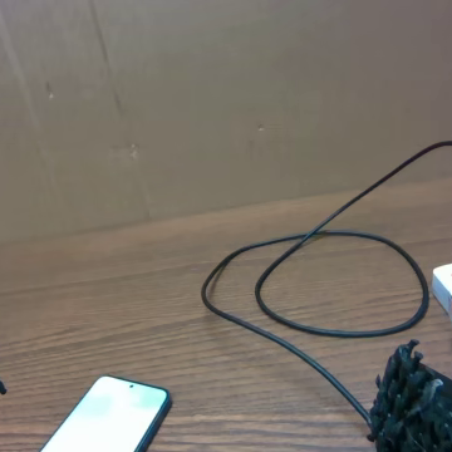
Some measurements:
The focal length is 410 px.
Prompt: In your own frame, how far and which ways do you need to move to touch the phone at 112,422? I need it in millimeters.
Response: 58 millimetres to the left, 198 millimetres down, 149 millimetres forward

